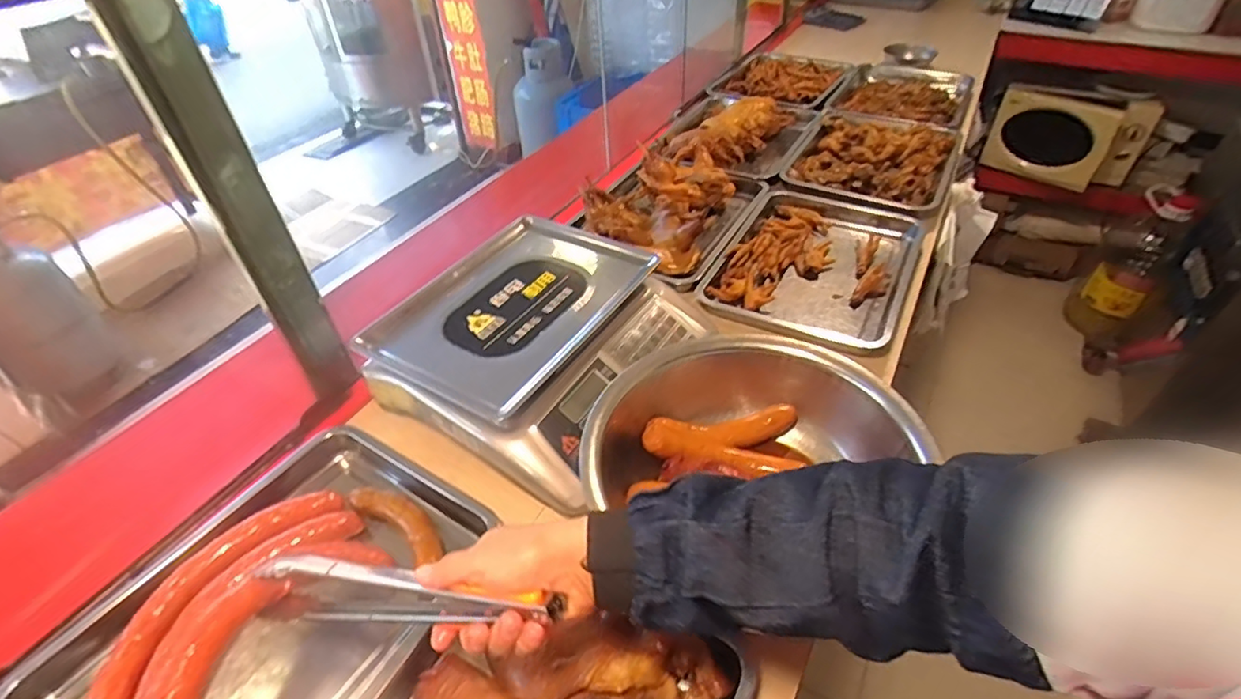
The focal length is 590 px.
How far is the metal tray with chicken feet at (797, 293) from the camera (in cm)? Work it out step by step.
Edge pixels: (703, 275), (896, 330)
Real size ~ 33.0 cm
Size in pixels = sqrt((896 - 703)**2 + (330 - 275)**2) = 201 px
Depth = focal length * real size / size in pixels = 590 * 33.0 / 201 = 96.9 cm
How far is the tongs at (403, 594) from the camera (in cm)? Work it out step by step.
Edge pixels: (289, 590), (561, 600)
Real size ~ 21.5 cm
Size in pixels = sqrt((561 - 289)**2 + (600 - 590)**2) = 272 px
Depth = focal length * real size / size in pixels = 590 * 21.5 / 272 = 46.6 cm
